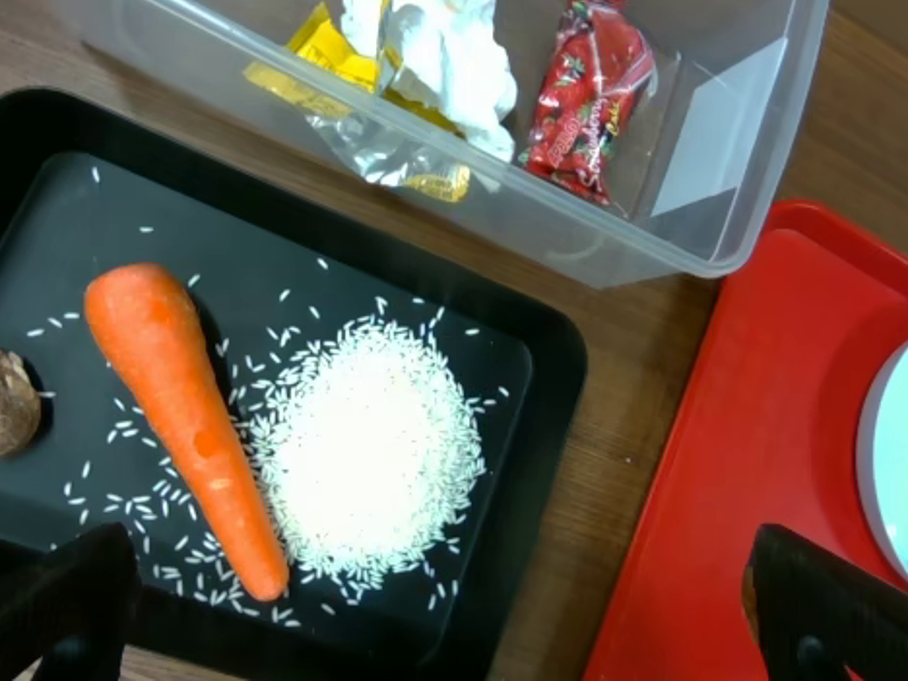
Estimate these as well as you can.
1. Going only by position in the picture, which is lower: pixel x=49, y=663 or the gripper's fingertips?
Pixel x=49, y=663
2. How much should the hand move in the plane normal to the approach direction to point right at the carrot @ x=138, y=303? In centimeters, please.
Left: 12.0 centimeters, down: 2.5 centimeters
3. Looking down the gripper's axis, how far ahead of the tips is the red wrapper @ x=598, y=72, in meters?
0.274 meters
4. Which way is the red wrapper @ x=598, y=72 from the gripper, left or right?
Right
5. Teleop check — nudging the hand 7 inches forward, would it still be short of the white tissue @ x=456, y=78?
Yep
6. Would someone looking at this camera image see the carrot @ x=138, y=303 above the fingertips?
Yep
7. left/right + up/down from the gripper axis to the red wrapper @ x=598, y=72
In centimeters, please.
Right: 7.7 centimeters, up: 5.1 centimeters
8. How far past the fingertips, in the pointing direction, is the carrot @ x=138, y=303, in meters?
0.154 meters
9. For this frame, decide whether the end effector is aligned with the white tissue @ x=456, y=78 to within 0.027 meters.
Nope
